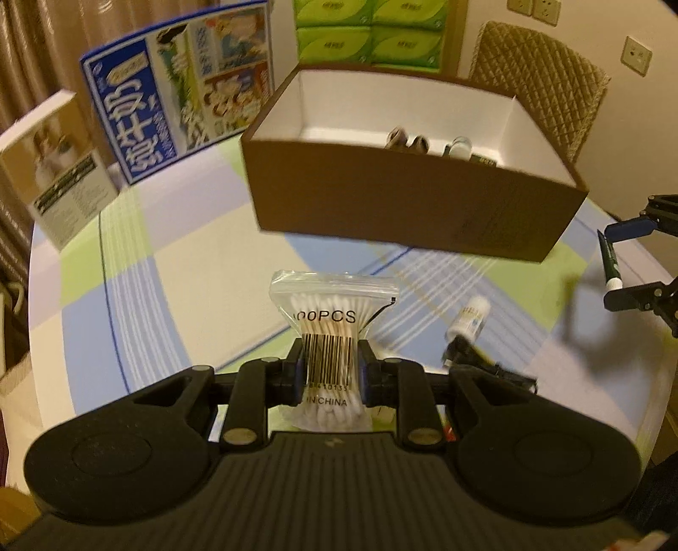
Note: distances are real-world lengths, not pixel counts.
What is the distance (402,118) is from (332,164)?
265 mm

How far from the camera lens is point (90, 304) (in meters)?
0.288

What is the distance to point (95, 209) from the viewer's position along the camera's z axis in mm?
370

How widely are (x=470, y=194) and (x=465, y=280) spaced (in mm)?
94

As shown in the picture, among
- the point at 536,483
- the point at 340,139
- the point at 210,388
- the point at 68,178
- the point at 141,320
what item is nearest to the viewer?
the point at 536,483

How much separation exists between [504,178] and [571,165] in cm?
11.2

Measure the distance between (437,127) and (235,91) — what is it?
33.0 centimetres

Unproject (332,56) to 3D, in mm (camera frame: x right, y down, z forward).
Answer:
(0, -385, 476)

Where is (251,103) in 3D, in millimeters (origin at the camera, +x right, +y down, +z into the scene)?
(-133, -275, 461)

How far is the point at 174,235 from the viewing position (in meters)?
0.352

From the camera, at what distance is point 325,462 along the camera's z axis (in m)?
0.053

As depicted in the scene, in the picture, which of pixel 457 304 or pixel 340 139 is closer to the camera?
pixel 457 304

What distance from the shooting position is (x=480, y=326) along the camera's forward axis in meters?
0.255

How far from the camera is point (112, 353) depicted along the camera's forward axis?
25.6 cm

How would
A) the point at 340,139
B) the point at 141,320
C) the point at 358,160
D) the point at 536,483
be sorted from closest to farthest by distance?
the point at 536,483, the point at 358,160, the point at 141,320, the point at 340,139

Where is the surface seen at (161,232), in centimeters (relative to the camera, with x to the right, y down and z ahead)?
(-21.6, -4.6, 35.4)

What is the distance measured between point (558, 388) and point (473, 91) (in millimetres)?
417

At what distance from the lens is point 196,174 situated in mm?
424

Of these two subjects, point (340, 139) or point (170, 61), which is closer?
point (170, 61)

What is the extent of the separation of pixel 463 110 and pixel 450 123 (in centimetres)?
3.2

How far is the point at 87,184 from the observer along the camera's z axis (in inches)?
13.42

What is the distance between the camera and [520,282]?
30.8 cm
